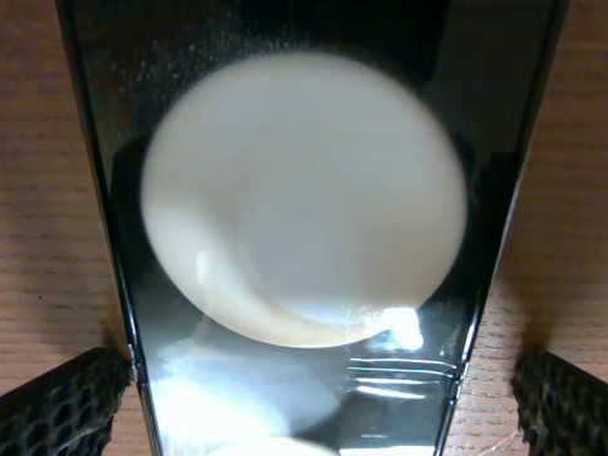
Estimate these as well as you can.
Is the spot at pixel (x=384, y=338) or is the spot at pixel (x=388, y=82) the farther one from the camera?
The spot at pixel (x=384, y=338).
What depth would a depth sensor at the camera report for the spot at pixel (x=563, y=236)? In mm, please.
Approximately 77 millimeters.
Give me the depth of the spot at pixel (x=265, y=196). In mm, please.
Approximately 69 millimeters.
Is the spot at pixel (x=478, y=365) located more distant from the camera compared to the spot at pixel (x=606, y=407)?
Yes.
